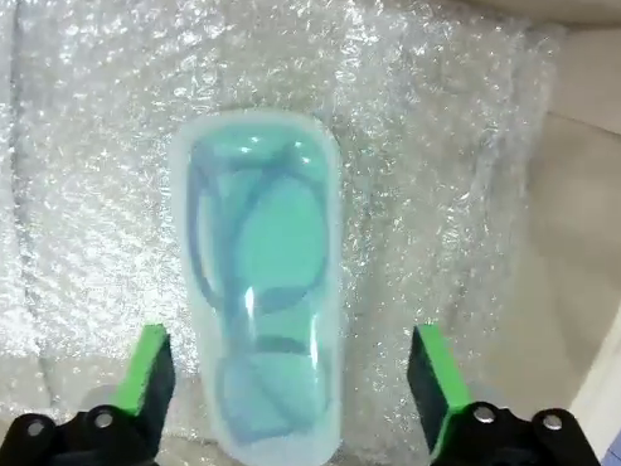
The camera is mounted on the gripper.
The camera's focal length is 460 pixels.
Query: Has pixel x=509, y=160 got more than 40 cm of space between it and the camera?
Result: No.
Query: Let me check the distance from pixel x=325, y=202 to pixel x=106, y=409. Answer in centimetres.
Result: 10.5
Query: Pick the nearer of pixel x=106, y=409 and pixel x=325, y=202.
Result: pixel x=106, y=409
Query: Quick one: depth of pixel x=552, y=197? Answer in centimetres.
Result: 14.9
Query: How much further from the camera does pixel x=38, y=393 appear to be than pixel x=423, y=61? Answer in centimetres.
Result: 5.4
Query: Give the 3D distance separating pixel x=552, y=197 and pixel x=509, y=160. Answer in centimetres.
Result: 2.8
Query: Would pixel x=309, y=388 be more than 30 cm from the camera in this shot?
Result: No.
